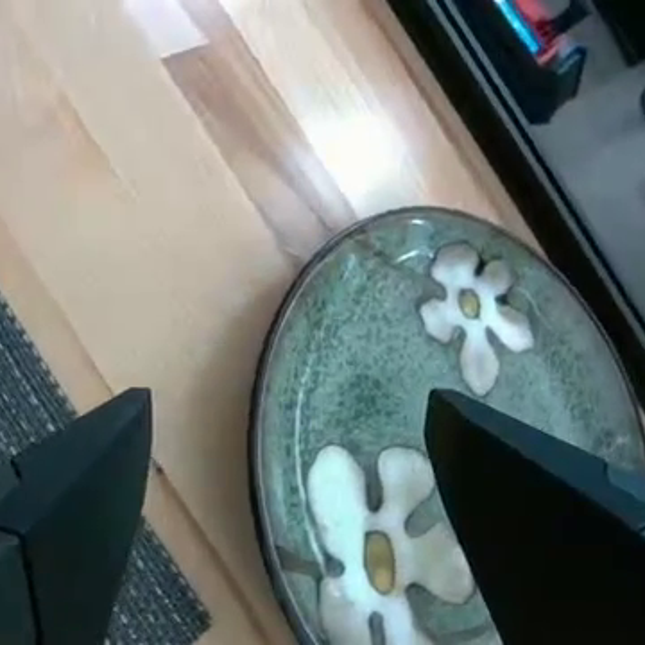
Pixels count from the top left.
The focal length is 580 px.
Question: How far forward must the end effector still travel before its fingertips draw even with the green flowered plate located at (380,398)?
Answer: ~11.5 cm.

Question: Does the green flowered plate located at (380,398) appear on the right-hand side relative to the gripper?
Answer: Yep.

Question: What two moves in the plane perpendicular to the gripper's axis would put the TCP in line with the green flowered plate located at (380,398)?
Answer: 4.2 cm to the right, then 5.6 cm down.

